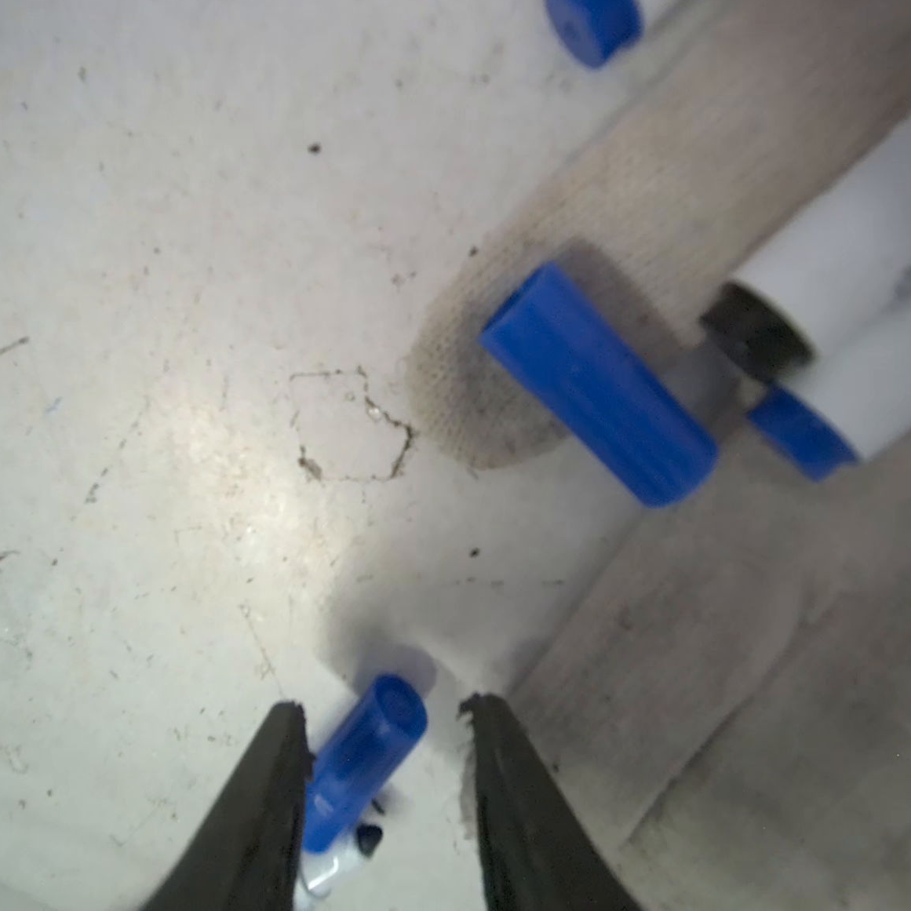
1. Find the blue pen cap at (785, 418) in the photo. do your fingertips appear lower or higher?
lower
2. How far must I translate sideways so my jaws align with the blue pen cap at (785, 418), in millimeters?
right: 54 millimeters
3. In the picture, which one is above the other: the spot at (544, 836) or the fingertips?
the fingertips
